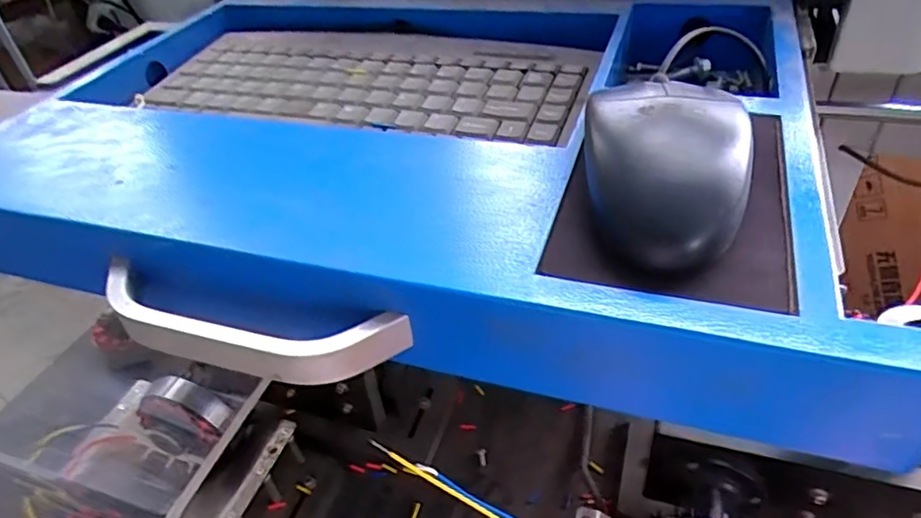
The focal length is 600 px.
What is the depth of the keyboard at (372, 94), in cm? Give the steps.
Opposite edges: (184, 62), (584, 100)
True size ≈ 25.4 cm
Apparent size = sqrt((584 - 184)^2 + (100 - 62)^2) = 402 px
Depth = focal length * true size / apparent size = 600 * 25.4 / 402 = 37.9 cm
